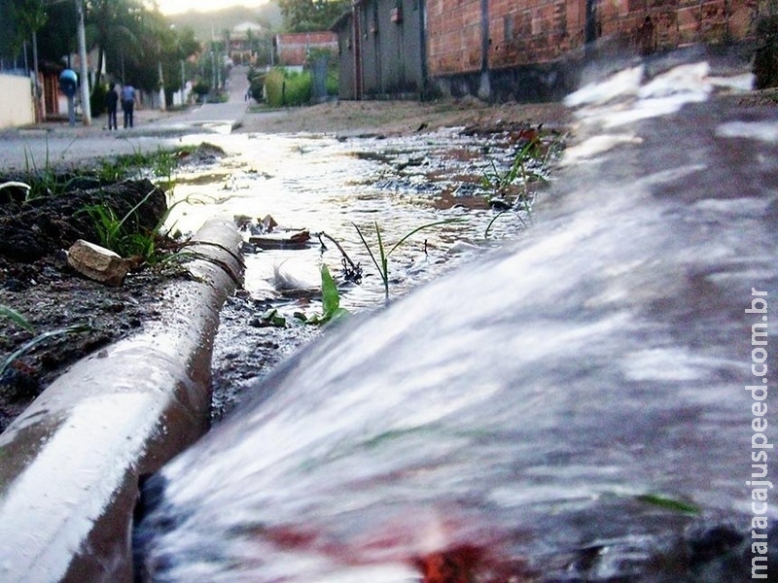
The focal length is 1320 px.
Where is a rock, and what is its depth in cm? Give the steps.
Position in the image: (97, 262)
Endpoints: (68, 250), (124, 275)
Size in pixels = sqrt((124 - 68)^2 + (275 - 250)^2) = 61 px
Real size: about 8.5 cm
Depth = focal length * real size / size in pixels = 1320 * 8.5 / 61 = 183.9 cm
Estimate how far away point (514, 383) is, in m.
1.34
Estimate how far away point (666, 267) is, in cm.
147.4
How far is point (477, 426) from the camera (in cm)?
130.1
